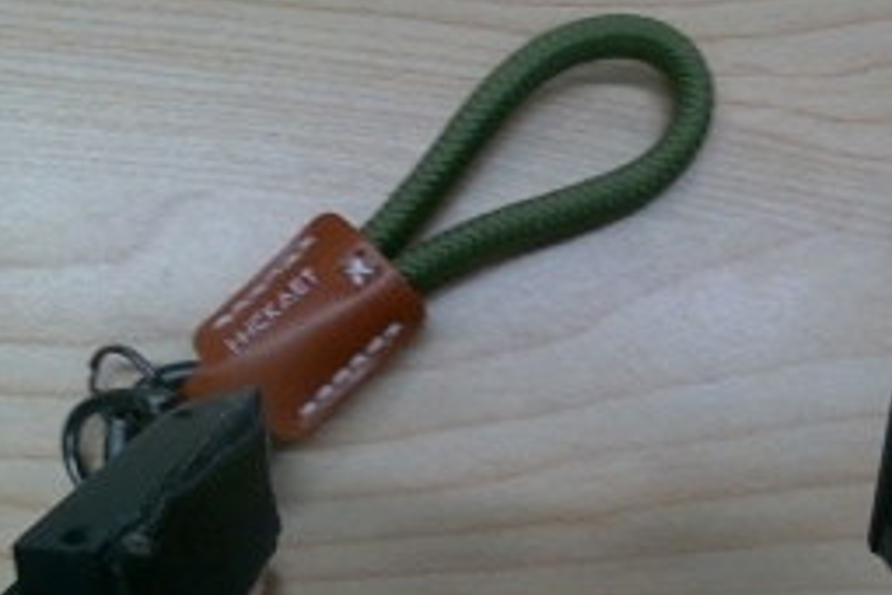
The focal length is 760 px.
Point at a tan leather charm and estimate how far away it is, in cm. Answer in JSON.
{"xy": [327, 313], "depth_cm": 12.1}
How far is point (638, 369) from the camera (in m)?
0.134
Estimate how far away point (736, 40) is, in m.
0.139
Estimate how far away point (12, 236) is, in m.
0.132
